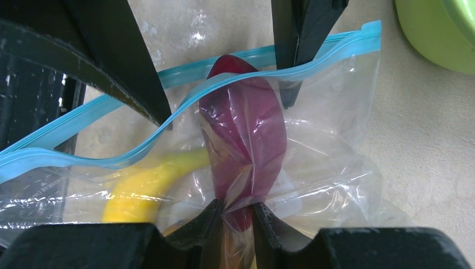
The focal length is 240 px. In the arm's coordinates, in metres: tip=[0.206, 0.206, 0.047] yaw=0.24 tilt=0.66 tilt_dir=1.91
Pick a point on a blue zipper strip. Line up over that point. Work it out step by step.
Blue zipper strip: pixel (360, 43)
Spot straight below the gripper: (238, 197)
Error right in the picture ~ 0.072 m
Error up in the picture ~ 0.091 m
Picture right, in the arm's axes = (cos(yaw), sin(yaw)) = (cos(0.24), sin(0.24)) = (0.971, 0.238)
Picture up, in the arm's axes = (-sin(yaw), cos(yaw)) = (-0.238, 0.971)
Move = error right * picture right + error up * picture up = 0.072 * (0.971, 0.238) + 0.091 * (-0.238, 0.971) = (0.048, 0.105) m
Target = tip + move = (0.206, 0.206) + (0.048, 0.105) = (0.254, 0.311) m
Distance to move = sqrt(0.048**2 + 0.105**2) = 0.115 m
Lined up already (within 0.02 m)? 0.115 >= 0.02, so no
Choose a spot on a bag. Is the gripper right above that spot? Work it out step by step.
Bag: pixel (324, 193)
Spot straight below the gripper: (238, 197)
Error right in the picture ~ 0.061 m
Error up in the picture ~ -0.010 m
Picture right, in the arm's axes = (cos(yaw), sin(yaw)) = (cos(0.24), sin(0.24)) = (0.971, 0.238)
Picture up, in the arm's axes = (-sin(yaw), cos(yaw)) = (-0.238, 0.971)
Move = error right * picture right + error up * picture up = 0.061 * (0.971, 0.238) + (-0.010) * (-0.238, 0.971) = (0.062, 0.005) m
Target = tip + move = (0.206, 0.206) + (0.062, 0.005) = (0.268, 0.211) m
Distance to move = sqrt(0.062**2 + 0.005**2) = 0.062 m
Lined up (within 0.02 m)? 0.062 >= 0.02, so no
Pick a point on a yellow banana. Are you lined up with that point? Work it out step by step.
Yellow banana: pixel (133, 204)
Spot straight below the gripper: (238, 197)
Error right in the picture ~ -0.087 m
Error up in the picture ~ -0.021 m
Picture right, in the arm's axes = (cos(yaw), sin(yaw)) = (cos(0.24), sin(0.24)) = (0.971, 0.238)
Picture up, in the arm's axes = (-sin(yaw), cos(yaw)) = (-0.238, 0.971)
Move = error right * picture right + error up * picture up = -0.087 * (0.971, 0.238) + (-0.021) * (-0.238, 0.971) = (-0.079, -0.041) m
Target = tip + move = (0.206, 0.206) + (-0.079, -0.041) = (0.127, 0.165) m
Distance to move = sqrt((-0.079)**2 + (-0.041)**2) = 0.089 m
Lined up (within 0.02 m)? 0.089 >= 0.02, so no
